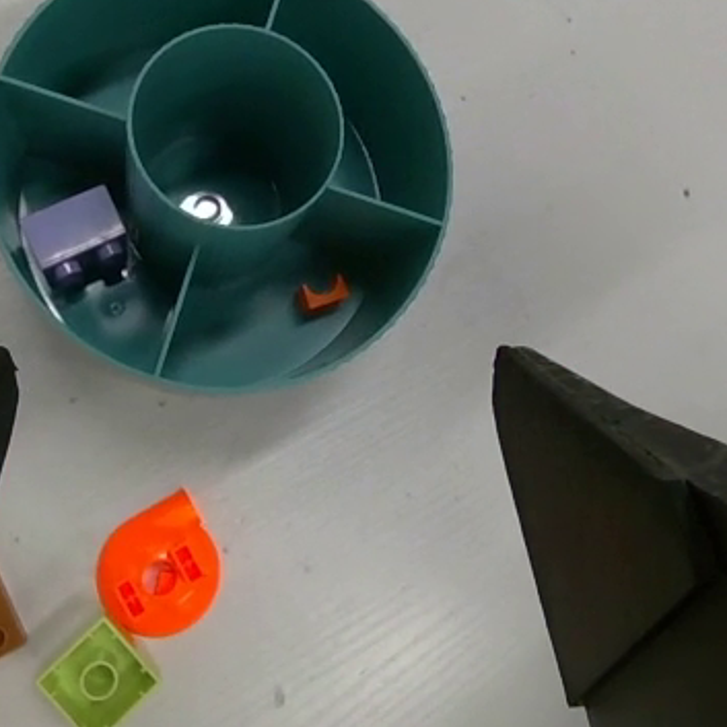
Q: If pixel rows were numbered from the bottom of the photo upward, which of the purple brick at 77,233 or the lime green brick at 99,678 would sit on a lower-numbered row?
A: The lime green brick
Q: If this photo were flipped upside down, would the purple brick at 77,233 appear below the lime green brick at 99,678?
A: Yes
